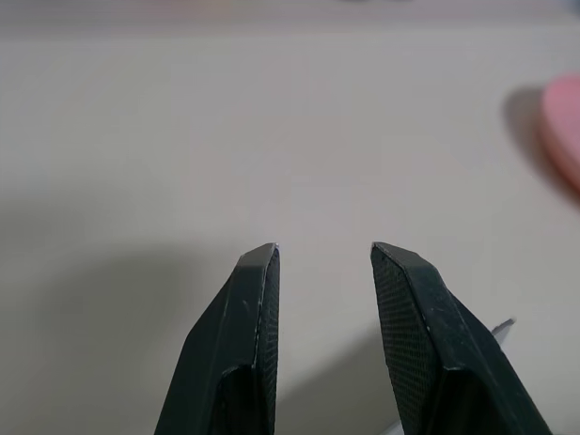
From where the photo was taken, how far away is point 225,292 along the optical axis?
72 millimetres

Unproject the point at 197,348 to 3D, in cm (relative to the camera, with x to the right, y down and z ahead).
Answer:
(-1.6, 2.2, 6.3)

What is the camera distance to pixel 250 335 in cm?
6.3

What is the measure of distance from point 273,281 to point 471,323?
0.041 metres

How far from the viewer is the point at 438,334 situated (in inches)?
2.39

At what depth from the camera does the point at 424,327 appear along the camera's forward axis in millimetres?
62

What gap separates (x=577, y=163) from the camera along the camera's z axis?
27.9 centimetres

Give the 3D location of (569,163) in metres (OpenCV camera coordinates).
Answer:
(0.214, -0.041, 0.281)

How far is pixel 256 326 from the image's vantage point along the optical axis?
6.4cm

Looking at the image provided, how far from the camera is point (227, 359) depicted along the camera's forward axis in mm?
59

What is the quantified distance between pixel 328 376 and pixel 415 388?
5.0cm

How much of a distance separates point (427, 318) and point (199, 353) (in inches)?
1.54

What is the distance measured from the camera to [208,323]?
0.067 m

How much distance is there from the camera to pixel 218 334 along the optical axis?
0.064 m

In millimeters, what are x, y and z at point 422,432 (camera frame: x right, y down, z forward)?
(23, 38, 65)

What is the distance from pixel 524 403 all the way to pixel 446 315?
0.016 metres
